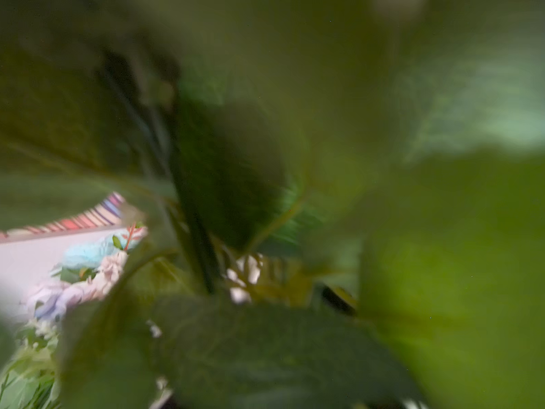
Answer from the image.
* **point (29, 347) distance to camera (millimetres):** 189
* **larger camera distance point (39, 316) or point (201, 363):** point (39, 316)
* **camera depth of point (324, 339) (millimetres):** 55
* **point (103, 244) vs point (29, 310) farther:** point (103, 244)
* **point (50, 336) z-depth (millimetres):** 189
